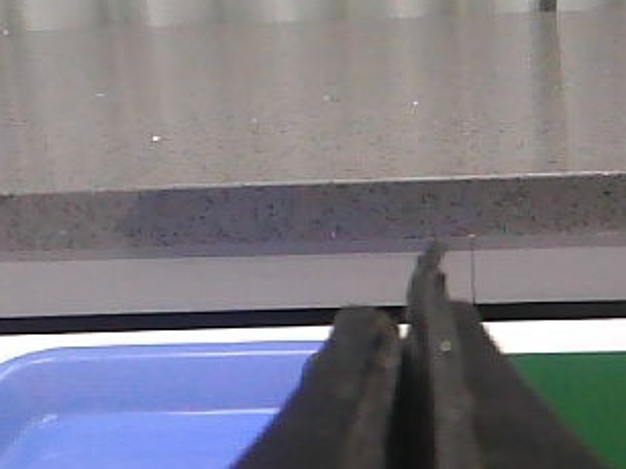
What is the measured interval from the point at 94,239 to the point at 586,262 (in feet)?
0.996

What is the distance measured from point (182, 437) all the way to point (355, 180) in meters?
0.178

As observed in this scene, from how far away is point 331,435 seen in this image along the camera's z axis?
3.54 inches

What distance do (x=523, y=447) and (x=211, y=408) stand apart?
1.561 ft

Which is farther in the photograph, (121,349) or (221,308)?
(221,308)

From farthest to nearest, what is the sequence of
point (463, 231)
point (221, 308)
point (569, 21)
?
point (569, 21) → point (221, 308) → point (463, 231)

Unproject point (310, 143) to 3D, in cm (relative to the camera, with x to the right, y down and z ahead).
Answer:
(-0.2, -6.2, 68.9)

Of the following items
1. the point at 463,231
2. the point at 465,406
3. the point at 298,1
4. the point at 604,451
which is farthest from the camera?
the point at 298,1

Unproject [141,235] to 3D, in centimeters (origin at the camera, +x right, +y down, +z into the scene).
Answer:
(-10.5, 0.0, 63.2)

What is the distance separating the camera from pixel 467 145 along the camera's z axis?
0.655 m

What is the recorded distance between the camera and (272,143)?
696 mm

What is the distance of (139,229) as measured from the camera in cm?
63.1

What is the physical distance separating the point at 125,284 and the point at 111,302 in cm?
1.7

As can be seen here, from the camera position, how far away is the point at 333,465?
0.084 metres

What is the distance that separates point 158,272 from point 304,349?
0.147m

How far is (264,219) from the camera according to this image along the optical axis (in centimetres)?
61.8

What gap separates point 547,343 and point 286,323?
16.7 cm

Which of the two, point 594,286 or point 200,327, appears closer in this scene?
point 594,286

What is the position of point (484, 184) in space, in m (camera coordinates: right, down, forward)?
(0.102, -0.029, 0.592)

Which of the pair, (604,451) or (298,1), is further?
(298,1)

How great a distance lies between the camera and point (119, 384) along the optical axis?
55.3cm

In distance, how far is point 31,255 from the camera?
651 millimetres

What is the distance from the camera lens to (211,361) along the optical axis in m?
0.544
